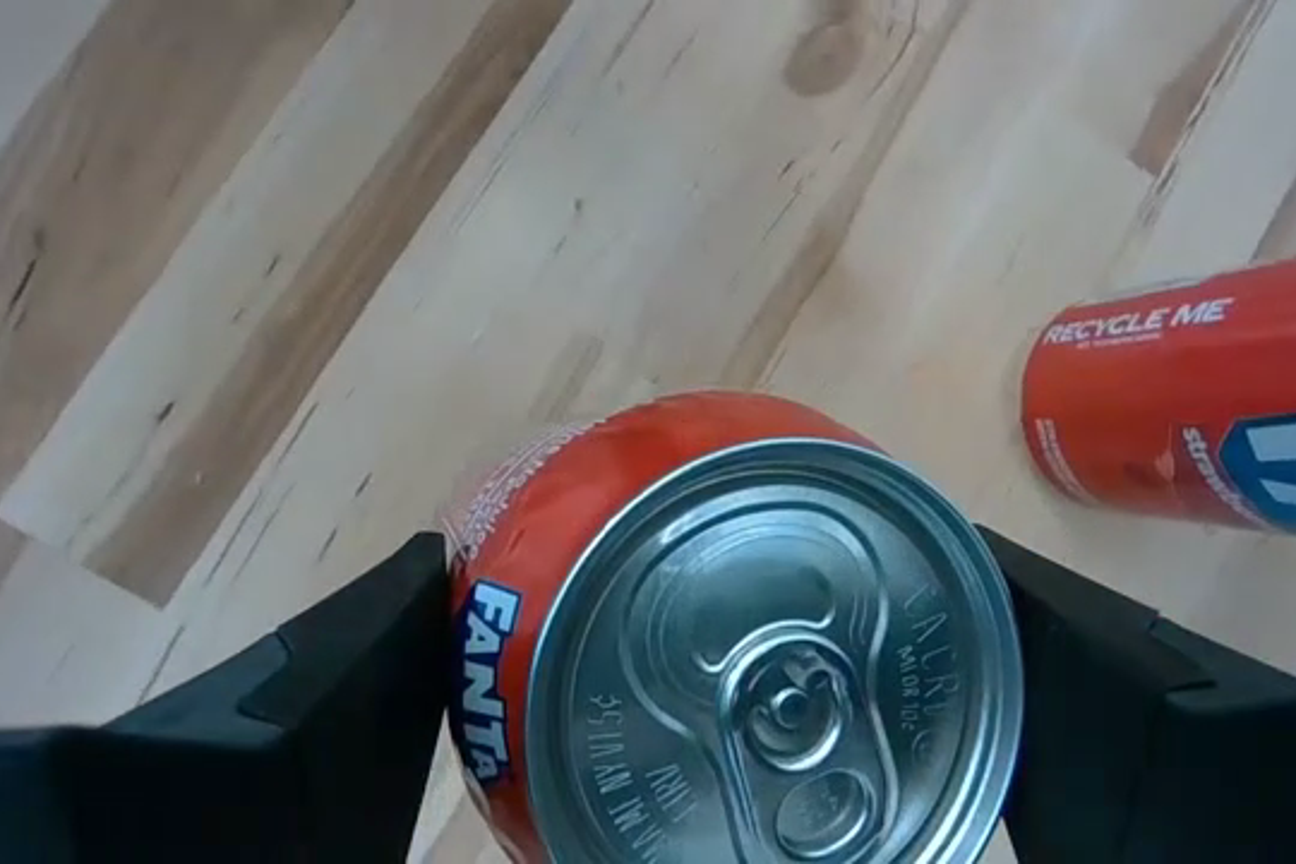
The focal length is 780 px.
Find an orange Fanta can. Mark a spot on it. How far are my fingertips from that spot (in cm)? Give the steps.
Where the fingertips would meet: at (681, 574), depth ~ 11.0 cm
Orange Fanta can: at (738, 637), depth ~ 8.1 cm
Ahead = object depth - fingertip depth = 8.1 - 11.0 = -2.9 cm
Right of the fingertips ~ 0.3 cm
Down from the fingertips ~ 0.2 cm
Straight-line distance = sqrt(ahead**2 + right**2 + down**2) = sqrt((-2.9)**2 + 0.3**2 + 0.2**2) = 2.9 cm
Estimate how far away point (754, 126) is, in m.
0.217
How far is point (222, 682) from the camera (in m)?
0.066
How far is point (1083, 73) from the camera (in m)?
0.238
